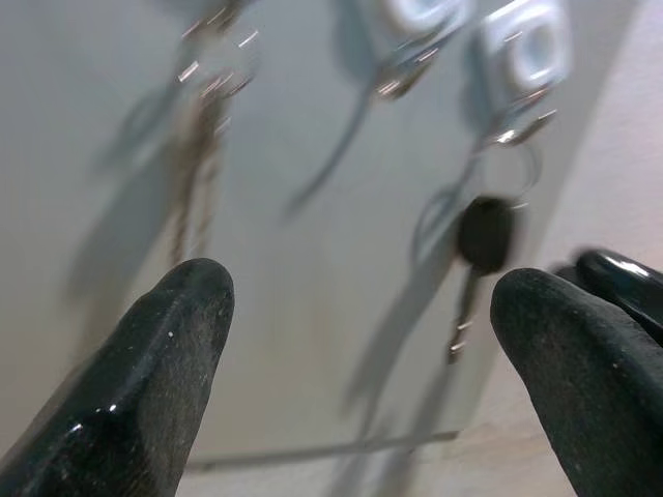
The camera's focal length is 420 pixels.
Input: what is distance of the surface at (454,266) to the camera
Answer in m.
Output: 0.204
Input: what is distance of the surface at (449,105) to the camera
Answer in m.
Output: 0.174
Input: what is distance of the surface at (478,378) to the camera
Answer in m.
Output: 0.246
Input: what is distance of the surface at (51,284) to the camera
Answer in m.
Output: 0.129
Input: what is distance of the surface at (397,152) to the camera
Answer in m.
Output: 0.170
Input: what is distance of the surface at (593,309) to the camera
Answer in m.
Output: 0.075
